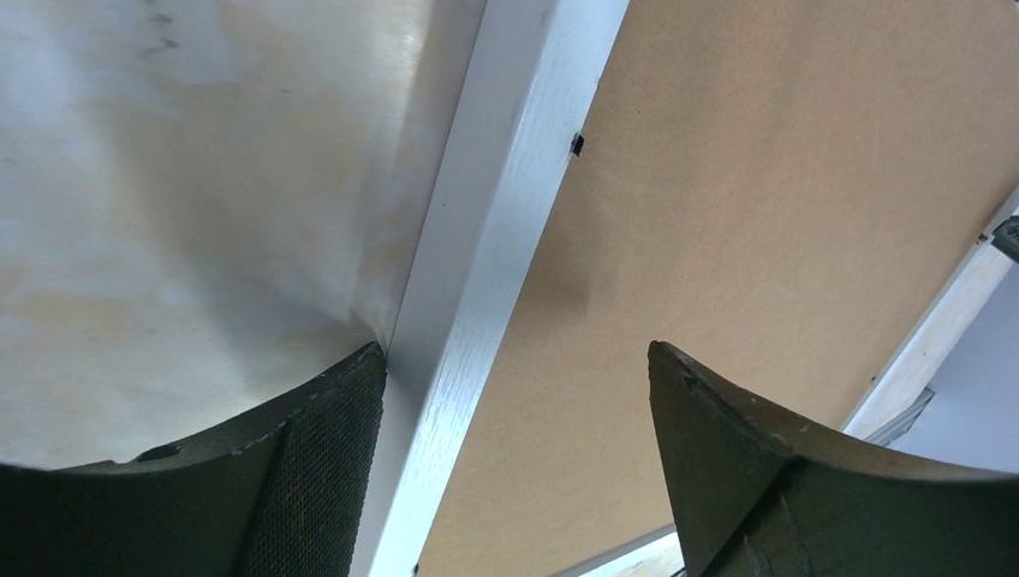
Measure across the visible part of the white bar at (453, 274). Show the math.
True size ≈ 2.9 cm
Endpoints: (414, 260), (516, 297)
Size in the image = √((516 − 414)² + (297 − 260)²) = 109 px
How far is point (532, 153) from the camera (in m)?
0.112
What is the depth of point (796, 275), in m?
0.256
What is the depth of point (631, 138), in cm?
14.6
